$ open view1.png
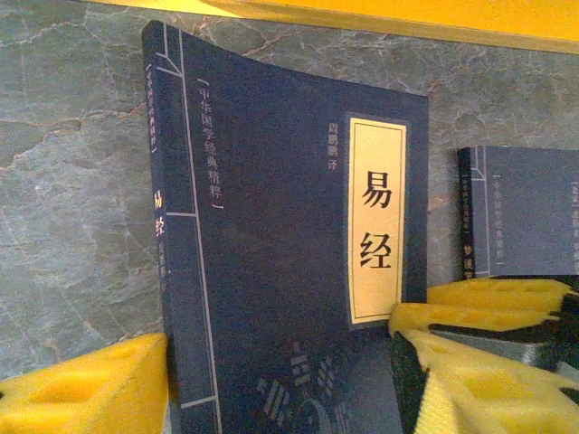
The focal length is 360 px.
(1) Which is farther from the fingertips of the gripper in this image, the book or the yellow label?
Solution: yellow label
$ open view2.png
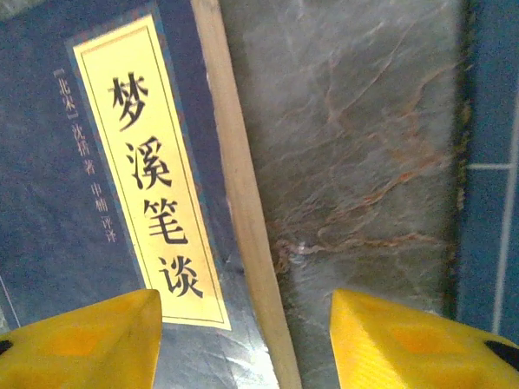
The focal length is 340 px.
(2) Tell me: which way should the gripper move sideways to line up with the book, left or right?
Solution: left
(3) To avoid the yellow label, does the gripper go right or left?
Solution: right
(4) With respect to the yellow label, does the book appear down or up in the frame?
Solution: down
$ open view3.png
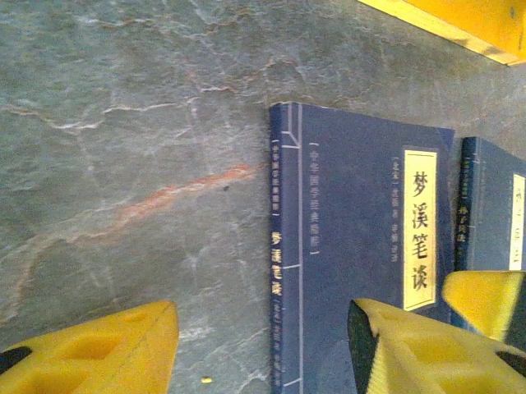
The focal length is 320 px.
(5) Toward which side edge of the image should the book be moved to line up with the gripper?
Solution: left
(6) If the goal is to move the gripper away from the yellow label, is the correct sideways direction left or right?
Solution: left
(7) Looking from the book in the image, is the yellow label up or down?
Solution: up
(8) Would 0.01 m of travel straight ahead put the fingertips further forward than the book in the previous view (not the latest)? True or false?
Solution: False
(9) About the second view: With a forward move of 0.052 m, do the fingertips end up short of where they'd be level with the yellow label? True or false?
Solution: False
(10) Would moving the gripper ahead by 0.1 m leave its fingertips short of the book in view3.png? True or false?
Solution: False
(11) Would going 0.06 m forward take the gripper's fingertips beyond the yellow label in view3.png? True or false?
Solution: False
